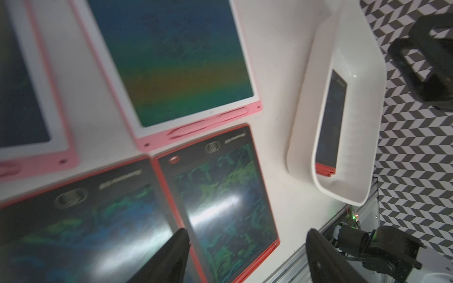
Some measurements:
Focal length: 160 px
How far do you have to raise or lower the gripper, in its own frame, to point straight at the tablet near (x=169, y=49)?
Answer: Jog 0.103 m up.
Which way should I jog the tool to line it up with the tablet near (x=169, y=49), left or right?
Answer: Left, as far as I can tell.
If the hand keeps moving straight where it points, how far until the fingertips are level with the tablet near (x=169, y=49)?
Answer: Approximately 0.158 m.
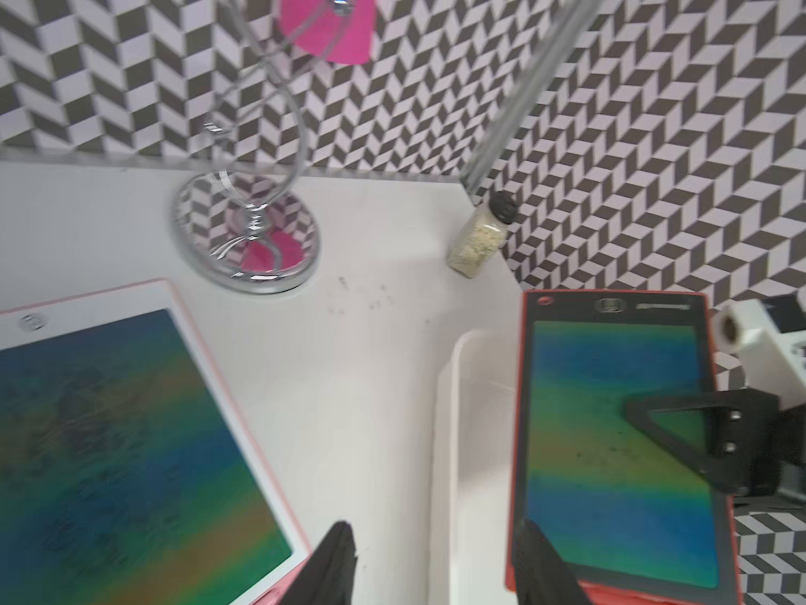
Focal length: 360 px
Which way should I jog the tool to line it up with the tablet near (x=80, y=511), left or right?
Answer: Left, as far as I can tell.
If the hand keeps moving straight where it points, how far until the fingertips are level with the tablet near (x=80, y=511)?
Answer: Approximately 0.107 m.
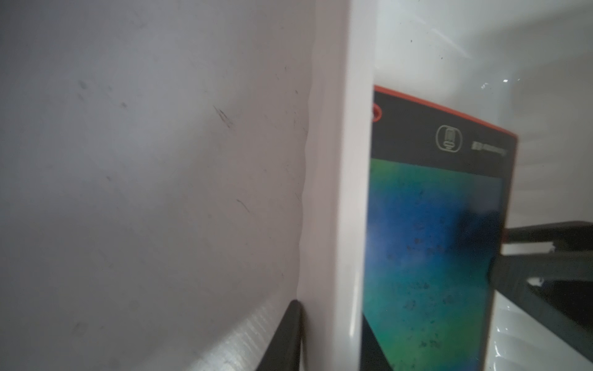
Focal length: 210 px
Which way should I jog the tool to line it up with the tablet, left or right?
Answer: Right, as far as I can tell.
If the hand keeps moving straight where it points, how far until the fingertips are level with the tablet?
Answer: Approximately 0.042 m.
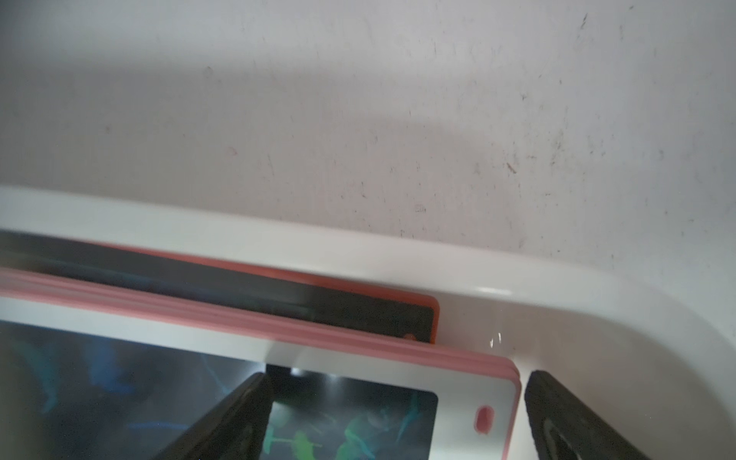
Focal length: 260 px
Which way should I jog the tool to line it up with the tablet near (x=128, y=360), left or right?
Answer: Left, as far as I can tell.
